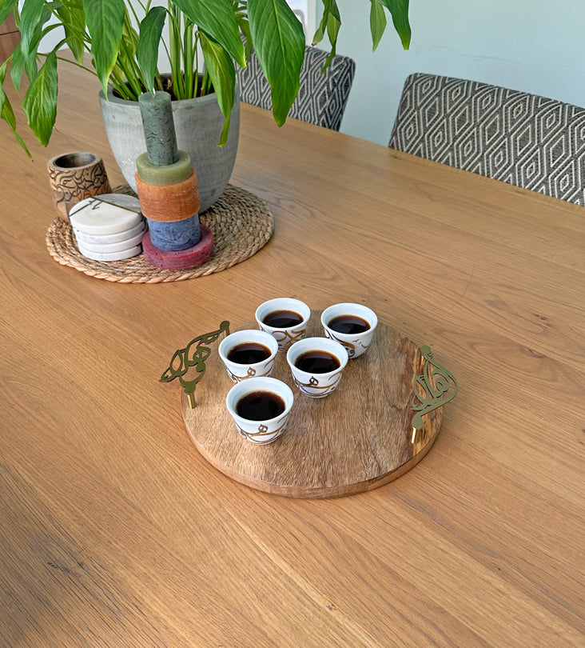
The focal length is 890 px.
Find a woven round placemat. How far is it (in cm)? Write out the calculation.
Location: (222, 218)
Endpoints: (56, 260), (273, 225)
Size in the image = √((273 − 56)² + (260 − 225)²) = 220 px
Actual size ≈ 32.9 cm
Depth = focal length × actual size ÷ size in the image = 890 × 32.9 ÷ 220 = 133.1 cm
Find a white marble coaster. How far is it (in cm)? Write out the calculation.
Location: (105, 214)
Endpoints: (69, 218), (139, 210)
Size in the image = √((139 − 69)² + (218 − 210)²) = 70 px
Actual size ≈ 10.2 cm
Depth = focal length × actual size ÷ size in the image = 890 × 10.2 ÷ 70 = 129.7 cm
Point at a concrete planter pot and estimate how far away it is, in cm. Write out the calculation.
Location: (189, 138)
Endpoints: (103, 119), (236, 153)
Size in the image = √((236 − 103)² + (153 − 119)²) = 137 px
Actual size ≈ 19.4 cm
Depth = focal length × actual size ÷ size in the image = 890 × 19.4 ÷ 137 = 126.0 cm
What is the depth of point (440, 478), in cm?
98.7
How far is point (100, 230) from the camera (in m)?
1.262
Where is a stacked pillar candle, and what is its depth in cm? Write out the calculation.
Location: (169, 193)
Endpoints: (150, 92), (182, 268)
Size in the image = √((182 − 150)² + (268 − 92)²) = 179 px
Actual size ≈ 24.1 cm
Depth = focal length × actual size ÷ size in the image = 890 × 24.1 ÷ 179 = 119.8 cm
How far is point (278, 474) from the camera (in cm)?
96.8
